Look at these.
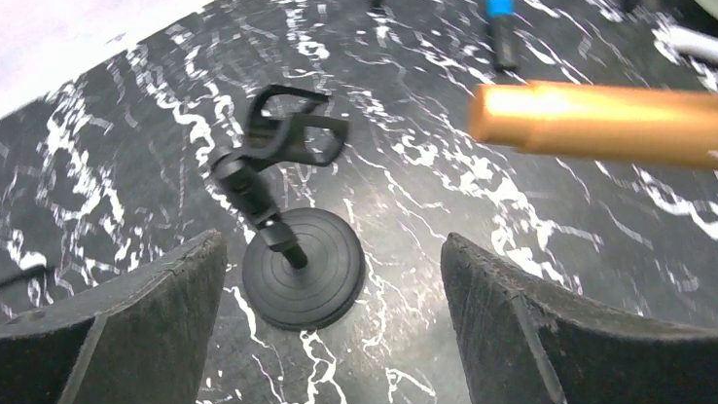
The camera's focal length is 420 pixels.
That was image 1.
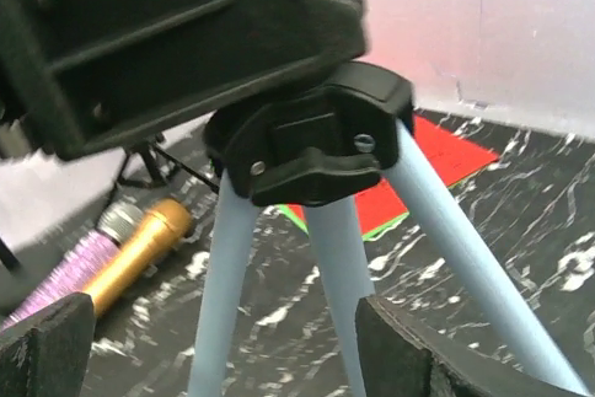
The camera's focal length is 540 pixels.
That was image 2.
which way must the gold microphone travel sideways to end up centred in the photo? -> right
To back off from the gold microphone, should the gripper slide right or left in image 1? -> left
